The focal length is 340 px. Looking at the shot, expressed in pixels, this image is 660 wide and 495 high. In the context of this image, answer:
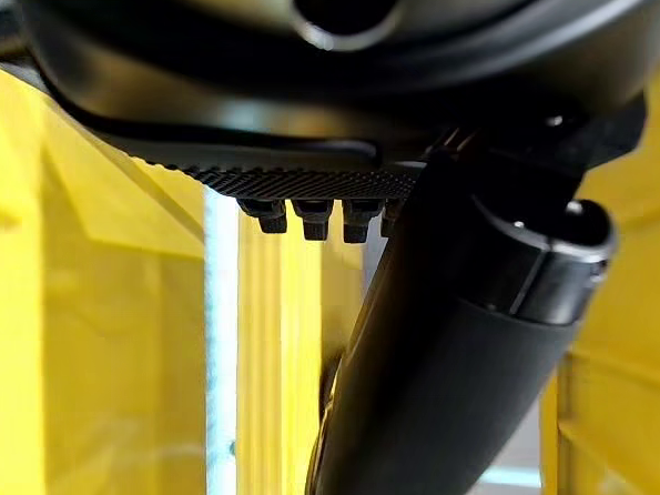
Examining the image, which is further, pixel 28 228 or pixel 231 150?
pixel 28 228

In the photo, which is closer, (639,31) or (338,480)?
(639,31)

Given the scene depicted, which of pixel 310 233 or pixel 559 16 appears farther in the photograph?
pixel 310 233

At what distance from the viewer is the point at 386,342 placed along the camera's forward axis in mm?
62

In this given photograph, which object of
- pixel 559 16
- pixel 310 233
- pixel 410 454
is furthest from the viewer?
pixel 310 233

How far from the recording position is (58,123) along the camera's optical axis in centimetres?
46.5

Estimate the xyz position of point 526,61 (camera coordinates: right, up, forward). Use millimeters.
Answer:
(27, 26, 47)

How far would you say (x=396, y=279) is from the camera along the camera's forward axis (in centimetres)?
6.1

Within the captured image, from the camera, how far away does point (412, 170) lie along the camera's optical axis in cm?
7.3

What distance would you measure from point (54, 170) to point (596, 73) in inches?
22.66

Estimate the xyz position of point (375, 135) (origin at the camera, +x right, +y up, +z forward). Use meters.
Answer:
(0.008, 0.020, 0.061)

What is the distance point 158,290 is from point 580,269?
2.140 ft

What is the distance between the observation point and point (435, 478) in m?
0.07

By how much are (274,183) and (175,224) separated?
0.63m

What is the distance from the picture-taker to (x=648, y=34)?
0.04 metres

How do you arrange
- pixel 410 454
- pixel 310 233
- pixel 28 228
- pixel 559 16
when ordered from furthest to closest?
pixel 28 228 → pixel 310 233 → pixel 410 454 → pixel 559 16

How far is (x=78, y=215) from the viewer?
0.48 m

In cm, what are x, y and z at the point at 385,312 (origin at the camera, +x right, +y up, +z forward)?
(1.0, -1.2, 6.2)

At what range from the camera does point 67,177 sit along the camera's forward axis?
0.47 m

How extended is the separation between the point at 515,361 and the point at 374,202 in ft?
0.27

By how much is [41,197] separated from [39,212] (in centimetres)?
2.0

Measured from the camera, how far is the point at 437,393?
58 millimetres
